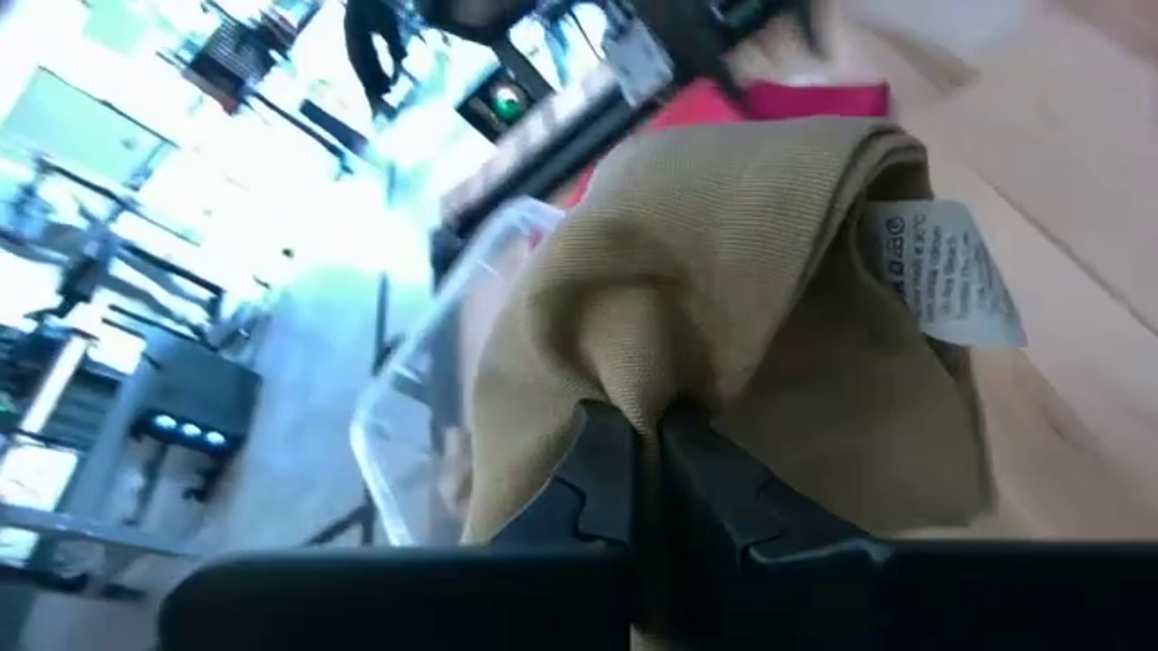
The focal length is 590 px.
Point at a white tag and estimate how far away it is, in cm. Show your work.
Position in the image: (927, 252)
Edge pixels: (901, 203), (972, 345)
Span in pixels = sqrt((972 - 901)**2 + (345 - 203)**2) = 159 px
Actual span ~ 3.3 cm
Distance from the camera = focal length * actual span / span in pixels = 590 * 3.3 / 159 = 12.2 cm
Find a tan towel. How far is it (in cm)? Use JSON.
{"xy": [697, 292], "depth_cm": 10.7}
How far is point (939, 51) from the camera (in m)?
0.440
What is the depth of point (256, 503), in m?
2.678
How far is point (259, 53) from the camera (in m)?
3.382
